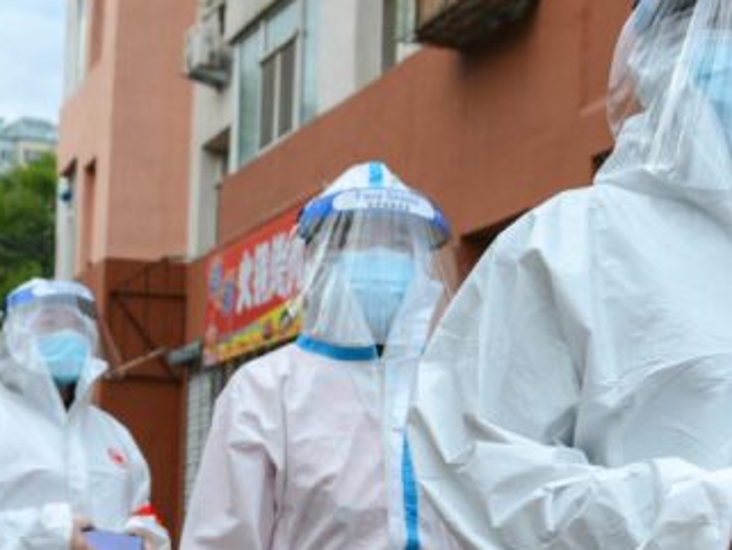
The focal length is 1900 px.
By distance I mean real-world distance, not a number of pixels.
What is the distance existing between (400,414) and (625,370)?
2.28m

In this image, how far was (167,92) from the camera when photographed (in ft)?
85.8

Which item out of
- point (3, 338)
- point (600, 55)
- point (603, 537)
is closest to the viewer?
point (603, 537)

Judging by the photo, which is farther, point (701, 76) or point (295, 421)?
point (295, 421)

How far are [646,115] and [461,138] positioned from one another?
1101 cm

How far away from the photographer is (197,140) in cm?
2378

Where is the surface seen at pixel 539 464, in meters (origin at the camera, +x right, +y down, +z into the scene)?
(0.23, 0.25, 2.46)

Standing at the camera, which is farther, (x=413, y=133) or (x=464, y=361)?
(x=413, y=133)

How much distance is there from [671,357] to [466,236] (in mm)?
11311

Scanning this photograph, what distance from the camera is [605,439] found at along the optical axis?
8.30ft

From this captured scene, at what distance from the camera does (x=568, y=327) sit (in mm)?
2556

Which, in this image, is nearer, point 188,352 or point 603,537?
point 603,537

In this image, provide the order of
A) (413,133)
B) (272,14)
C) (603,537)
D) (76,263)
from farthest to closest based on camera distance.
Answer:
(76,263), (272,14), (413,133), (603,537)

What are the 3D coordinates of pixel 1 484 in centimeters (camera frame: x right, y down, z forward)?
(-125, 72, 659)

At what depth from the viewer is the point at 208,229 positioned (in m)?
23.3

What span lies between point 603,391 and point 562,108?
381 inches

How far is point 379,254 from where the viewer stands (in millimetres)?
5090

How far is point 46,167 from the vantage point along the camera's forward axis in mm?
56163

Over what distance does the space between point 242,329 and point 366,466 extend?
14.2 meters

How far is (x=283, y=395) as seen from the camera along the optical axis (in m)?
4.69

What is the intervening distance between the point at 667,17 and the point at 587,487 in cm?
82

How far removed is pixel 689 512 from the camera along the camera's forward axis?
2.28 meters

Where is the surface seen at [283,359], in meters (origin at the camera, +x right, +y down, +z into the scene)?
(-0.21, 0.21, 4.80)
